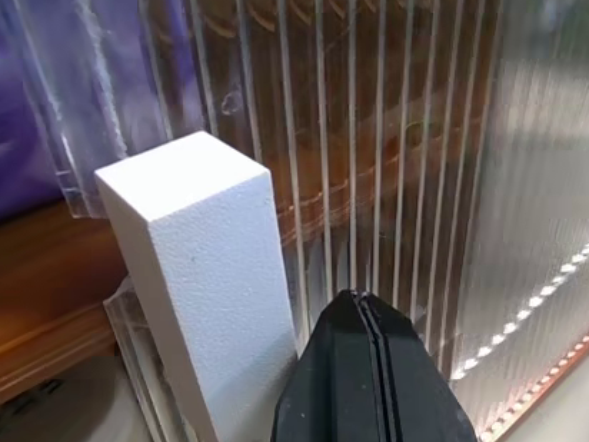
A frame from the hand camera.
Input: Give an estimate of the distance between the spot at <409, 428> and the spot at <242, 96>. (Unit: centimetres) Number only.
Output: 5.8
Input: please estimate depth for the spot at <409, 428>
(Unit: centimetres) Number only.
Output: 6.8
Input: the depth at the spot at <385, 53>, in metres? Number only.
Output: 0.109
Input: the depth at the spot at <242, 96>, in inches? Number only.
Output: 3.7
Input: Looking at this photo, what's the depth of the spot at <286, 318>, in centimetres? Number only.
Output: 8.6
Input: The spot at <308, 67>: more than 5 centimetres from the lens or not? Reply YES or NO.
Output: YES
